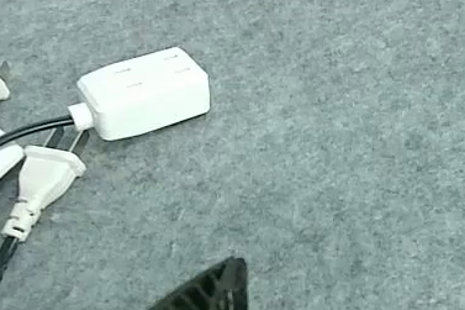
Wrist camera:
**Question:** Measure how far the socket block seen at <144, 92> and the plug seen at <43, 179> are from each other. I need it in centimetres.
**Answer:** 5

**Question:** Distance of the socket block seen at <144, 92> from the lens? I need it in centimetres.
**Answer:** 22

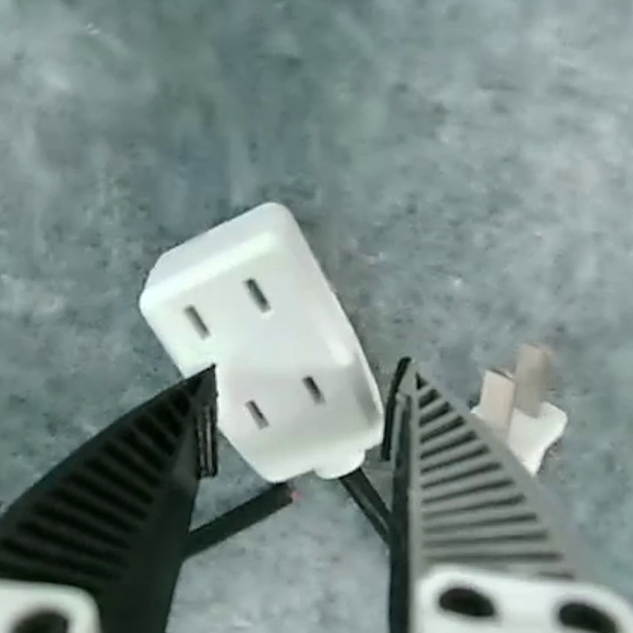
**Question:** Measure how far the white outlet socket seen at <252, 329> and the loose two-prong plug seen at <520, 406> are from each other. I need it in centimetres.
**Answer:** 6

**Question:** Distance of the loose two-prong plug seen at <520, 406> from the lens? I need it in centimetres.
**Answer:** 14

